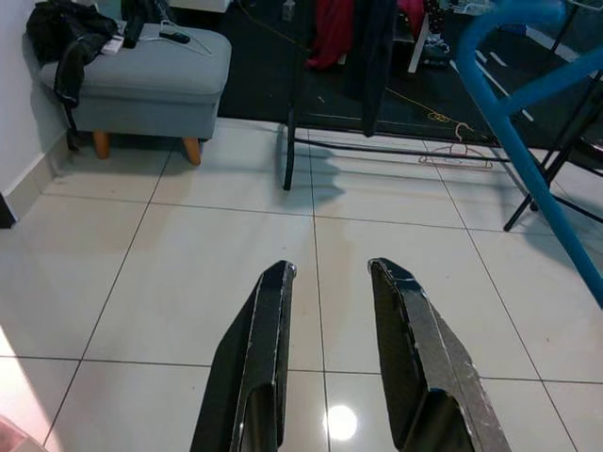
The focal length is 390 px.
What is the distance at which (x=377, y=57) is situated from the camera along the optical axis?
1.098m

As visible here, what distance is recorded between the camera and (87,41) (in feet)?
3.436

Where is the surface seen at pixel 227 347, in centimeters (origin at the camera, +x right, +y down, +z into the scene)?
(-1.6, 2.5, 7.8)

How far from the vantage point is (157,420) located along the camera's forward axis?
0.757 metres

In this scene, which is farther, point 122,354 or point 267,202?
point 267,202

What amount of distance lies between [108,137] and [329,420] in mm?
1075

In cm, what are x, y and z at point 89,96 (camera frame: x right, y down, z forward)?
(-61.0, -36.0, 108.0)

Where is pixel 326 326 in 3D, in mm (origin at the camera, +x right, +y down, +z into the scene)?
(51, 252, 952)

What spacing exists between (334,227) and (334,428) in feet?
1.925

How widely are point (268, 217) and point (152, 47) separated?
25.30 inches

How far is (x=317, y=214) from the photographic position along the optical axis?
1241mm

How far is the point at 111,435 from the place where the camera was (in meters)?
0.728

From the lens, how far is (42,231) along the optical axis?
1033 millimetres

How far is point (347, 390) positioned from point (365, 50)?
91.4 centimetres

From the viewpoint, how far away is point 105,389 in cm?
78.4

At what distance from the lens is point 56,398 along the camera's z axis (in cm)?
75.9

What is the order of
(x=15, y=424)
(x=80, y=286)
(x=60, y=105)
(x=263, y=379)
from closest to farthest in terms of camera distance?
(x=263, y=379) < (x=15, y=424) < (x=80, y=286) < (x=60, y=105)

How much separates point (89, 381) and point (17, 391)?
0.129m

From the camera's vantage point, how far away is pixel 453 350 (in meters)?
0.074

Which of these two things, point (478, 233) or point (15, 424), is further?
point (478, 233)

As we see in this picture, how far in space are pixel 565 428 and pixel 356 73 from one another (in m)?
1.066

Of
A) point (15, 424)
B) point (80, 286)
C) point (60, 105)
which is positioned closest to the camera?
point (15, 424)

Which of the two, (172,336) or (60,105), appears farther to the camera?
(60,105)
